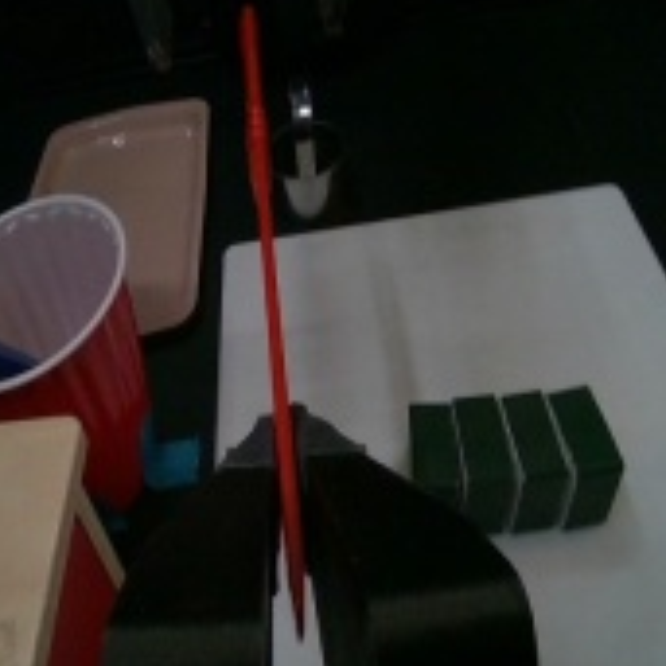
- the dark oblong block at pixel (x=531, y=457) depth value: 0.29 m
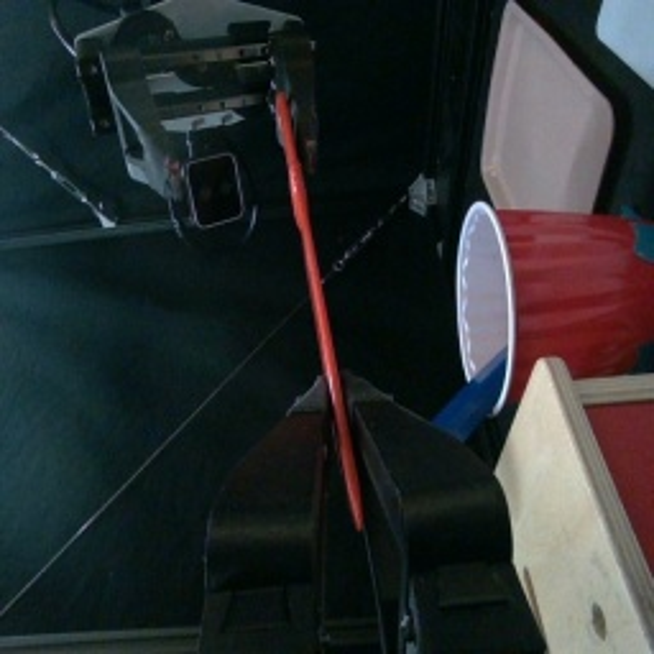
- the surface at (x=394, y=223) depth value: 0.85 m
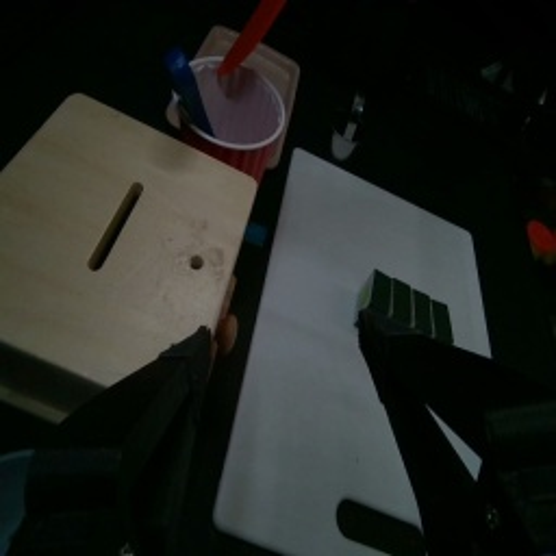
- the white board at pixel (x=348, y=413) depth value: 0.33 m
